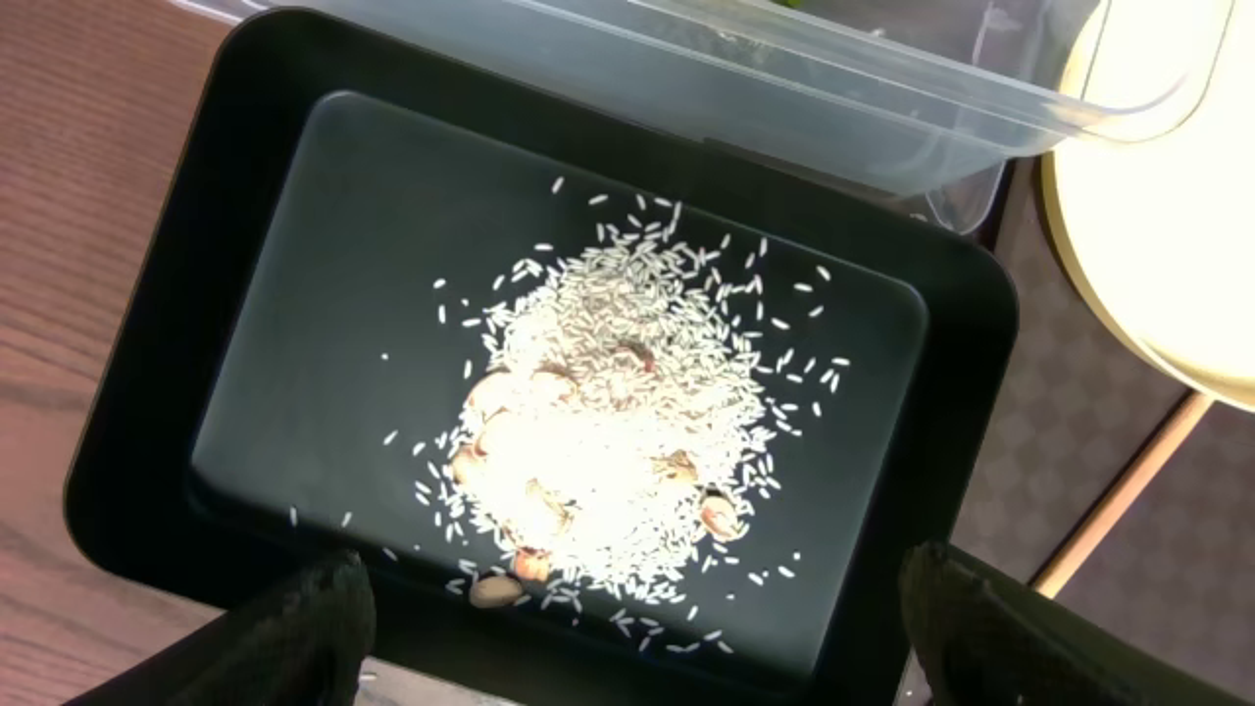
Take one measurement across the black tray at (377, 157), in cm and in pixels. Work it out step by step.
Actual size ≈ 26.8 cm
Opposite edges: (145, 269), (928, 538)
Size in pixels = √((928 − 145)² + (538 − 269)²) = 828 px
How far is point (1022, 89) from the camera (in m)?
0.141
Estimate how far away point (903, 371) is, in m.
0.243
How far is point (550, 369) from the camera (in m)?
0.233
